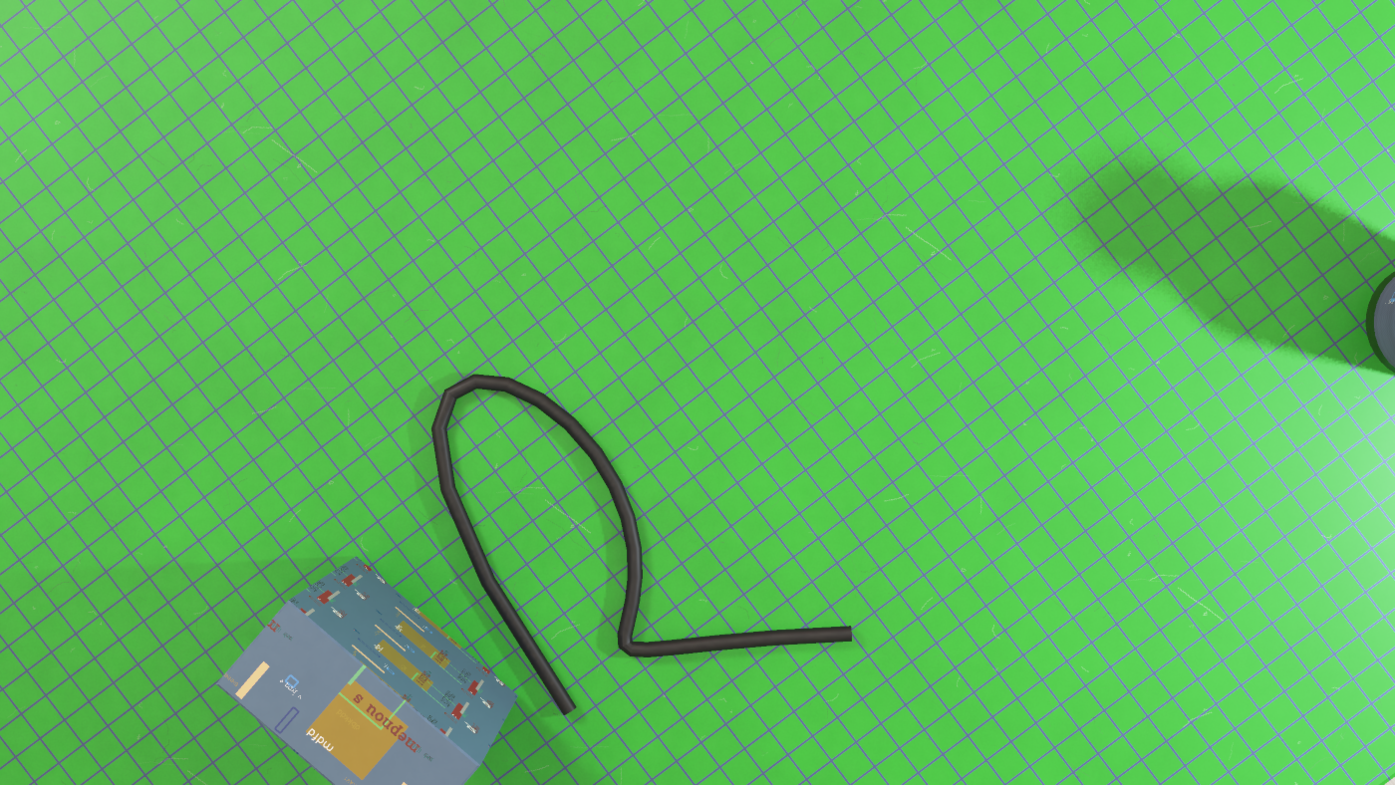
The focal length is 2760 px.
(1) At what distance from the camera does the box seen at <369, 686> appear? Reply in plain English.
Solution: The box seen at <369, 686> is at a depth of 96.8 cm.
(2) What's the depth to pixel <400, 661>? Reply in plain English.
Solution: From the viewpoint of this photo, pixel <400, 661> is 102.2 cm away.
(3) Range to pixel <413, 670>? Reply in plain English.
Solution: In this image, the depth of pixel <413, 670> is roughly 102.6 cm.
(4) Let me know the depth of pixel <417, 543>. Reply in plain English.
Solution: The camera sees pixel <417, 543> at a depth of 114.8 cm.
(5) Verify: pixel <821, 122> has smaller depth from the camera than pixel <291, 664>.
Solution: no
